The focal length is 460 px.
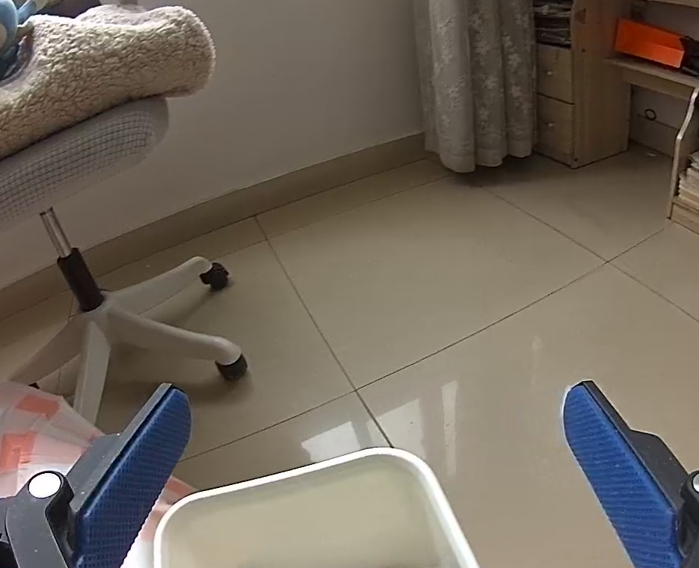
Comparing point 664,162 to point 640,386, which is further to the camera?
point 664,162

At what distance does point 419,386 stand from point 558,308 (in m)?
0.31

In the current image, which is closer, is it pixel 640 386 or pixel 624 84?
pixel 640 386

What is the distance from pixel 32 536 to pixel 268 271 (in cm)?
103.1

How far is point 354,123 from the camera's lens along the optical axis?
1328 millimetres

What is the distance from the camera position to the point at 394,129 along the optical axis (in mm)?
1382

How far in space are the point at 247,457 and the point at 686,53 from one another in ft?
4.48

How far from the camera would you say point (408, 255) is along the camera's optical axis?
1.02 m

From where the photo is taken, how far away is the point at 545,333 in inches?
30.05

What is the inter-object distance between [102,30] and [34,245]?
941mm

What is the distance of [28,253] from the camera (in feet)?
3.66

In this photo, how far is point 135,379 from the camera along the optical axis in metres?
0.84

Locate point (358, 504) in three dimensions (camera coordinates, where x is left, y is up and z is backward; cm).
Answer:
(-0.5, -18.2, -34.9)

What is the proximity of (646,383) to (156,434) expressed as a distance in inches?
29.58

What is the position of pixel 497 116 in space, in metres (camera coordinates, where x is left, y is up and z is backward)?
(-0.397, 0.453, -1.142)

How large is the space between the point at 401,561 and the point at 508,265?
2.220 ft

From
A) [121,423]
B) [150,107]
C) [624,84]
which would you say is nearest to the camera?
[150,107]

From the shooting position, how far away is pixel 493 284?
89.8 centimetres

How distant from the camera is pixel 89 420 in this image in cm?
67.8

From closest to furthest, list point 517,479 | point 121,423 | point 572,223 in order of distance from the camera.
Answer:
1. point 517,479
2. point 121,423
3. point 572,223

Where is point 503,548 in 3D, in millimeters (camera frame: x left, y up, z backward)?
(-188, -337, -491)

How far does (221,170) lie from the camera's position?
125.2cm

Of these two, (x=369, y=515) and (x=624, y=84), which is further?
(x=624, y=84)
